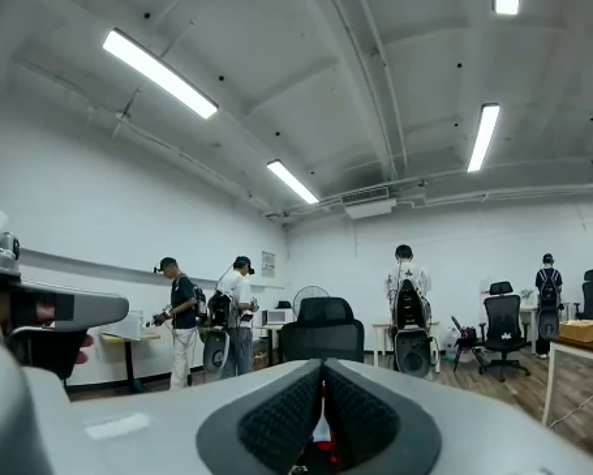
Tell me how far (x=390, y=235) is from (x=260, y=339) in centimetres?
337.0

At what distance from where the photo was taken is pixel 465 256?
2.89 meters

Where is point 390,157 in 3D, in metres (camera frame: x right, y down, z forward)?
(1.466, -1.328, 2.893)

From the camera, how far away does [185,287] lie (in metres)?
1.99

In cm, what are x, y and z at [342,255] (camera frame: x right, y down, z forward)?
(99.7, 37.9, 423.9)

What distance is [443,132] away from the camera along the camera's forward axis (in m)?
2.54

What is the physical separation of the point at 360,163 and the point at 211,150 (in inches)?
97.38

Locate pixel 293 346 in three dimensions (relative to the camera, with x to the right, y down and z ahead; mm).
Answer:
(-25, 593, 986)

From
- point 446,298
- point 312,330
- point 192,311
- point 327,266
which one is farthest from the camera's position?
point 327,266

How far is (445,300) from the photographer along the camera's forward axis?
9.488 feet

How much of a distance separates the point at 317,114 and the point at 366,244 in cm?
265.4

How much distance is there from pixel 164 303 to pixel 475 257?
5.18 meters

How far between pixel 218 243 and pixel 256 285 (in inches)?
46.45

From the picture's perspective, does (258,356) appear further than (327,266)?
No

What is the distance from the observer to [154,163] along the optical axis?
259.1 cm

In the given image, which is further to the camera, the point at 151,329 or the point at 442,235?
the point at 442,235

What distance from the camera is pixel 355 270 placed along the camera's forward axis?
13.092ft

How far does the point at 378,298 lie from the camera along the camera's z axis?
357.4 cm

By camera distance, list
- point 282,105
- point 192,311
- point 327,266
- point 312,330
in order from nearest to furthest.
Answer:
point 312,330 < point 192,311 < point 282,105 < point 327,266

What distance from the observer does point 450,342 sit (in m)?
2.49

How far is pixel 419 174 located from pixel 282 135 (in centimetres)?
263.7

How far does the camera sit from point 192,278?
2.88m

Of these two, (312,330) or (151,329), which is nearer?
(312,330)
